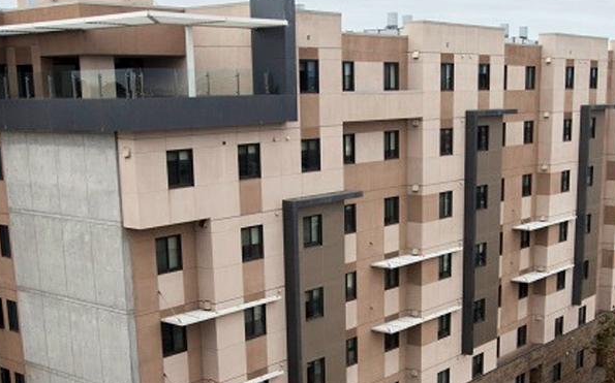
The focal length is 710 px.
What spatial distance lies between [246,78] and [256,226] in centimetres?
610

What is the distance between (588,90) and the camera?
4795 cm

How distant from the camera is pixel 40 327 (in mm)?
29726

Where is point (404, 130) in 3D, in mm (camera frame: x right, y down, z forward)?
(4868, -3079, 36210)

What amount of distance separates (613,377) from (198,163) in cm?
3241

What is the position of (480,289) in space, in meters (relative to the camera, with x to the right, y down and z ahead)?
(9.75, 5.57, 41.13)

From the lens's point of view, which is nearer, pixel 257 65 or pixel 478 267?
pixel 257 65

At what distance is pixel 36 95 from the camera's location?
93.5 feet

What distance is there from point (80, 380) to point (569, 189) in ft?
109

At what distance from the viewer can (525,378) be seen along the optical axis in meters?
47.5

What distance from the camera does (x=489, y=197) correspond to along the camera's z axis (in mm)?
40404

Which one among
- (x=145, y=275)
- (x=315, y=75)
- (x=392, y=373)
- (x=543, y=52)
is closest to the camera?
(x=145, y=275)

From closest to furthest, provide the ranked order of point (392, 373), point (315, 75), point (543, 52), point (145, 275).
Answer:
point (145, 275) → point (315, 75) → point (392, 373) → point (543, 52)

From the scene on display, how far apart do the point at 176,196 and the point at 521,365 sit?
29.0 meters

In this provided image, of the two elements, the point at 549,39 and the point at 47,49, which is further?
the point at 549,39

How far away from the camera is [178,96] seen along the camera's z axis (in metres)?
25.8

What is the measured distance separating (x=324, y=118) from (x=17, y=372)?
18.1 meters

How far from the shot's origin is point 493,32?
3979 centimetres

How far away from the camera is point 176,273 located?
1074 inches

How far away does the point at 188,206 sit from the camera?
26468 millimetres

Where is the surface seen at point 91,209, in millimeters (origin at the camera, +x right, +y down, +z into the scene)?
(-8201, 668, 26433)

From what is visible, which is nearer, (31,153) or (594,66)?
(31,153)

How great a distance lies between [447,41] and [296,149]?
11626 millimetres
